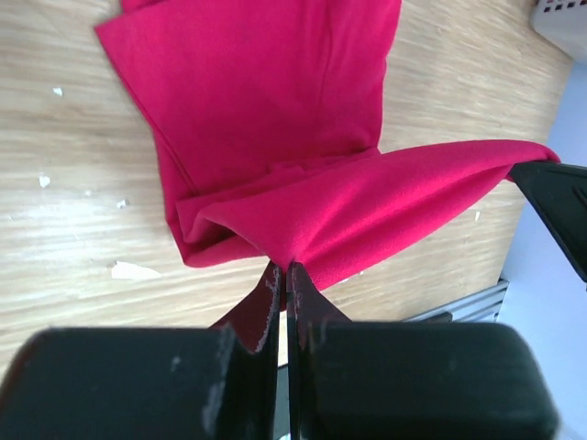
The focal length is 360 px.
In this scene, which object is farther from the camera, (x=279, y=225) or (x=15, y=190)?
(x=15, y=190)

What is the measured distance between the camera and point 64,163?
0.713ft

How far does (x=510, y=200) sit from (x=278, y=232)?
587 millimetres

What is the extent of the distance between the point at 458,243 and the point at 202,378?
1.880ft

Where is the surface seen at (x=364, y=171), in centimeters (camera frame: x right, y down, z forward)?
(3.5, -2.5, 17.9)

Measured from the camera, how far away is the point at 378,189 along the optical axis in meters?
0.175

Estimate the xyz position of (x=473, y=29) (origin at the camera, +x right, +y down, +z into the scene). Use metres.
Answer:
(0.199, -0.214, 0.396)

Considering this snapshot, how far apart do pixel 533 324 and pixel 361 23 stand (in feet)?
2.233

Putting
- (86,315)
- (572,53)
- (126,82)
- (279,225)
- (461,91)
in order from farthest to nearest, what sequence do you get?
1. (572,53)
2. (461,91)
3. (86,315)
4. (126,82)
5. (279,225)

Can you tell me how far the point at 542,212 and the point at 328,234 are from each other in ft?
0.492

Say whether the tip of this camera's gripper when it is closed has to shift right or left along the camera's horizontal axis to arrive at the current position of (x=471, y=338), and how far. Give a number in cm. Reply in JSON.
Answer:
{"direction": "right", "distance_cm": 2.0}

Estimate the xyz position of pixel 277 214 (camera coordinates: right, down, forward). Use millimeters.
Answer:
(-7, -3, 157)

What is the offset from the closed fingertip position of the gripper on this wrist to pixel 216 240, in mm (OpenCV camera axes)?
(-53, -5, 115)

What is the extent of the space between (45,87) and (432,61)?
348 mm

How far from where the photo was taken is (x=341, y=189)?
16.9cm

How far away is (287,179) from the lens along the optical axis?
29.2cm

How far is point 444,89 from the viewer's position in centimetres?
40.2

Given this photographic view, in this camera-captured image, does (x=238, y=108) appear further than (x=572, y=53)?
No

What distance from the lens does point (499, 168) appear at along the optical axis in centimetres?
21.9

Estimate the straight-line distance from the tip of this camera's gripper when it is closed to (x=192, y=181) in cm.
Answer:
14.2

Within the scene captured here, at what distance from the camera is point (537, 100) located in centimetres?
53.9

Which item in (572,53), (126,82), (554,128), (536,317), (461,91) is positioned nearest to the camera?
(126,82)

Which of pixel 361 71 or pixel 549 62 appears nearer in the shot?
pixel 361 71

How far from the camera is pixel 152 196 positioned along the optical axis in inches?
10.05

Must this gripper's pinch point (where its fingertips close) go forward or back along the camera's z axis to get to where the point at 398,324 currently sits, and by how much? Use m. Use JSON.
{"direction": "back", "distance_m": 0.115}

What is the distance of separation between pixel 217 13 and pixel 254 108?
0.220 feet

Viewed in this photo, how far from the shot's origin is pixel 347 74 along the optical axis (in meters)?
0.306
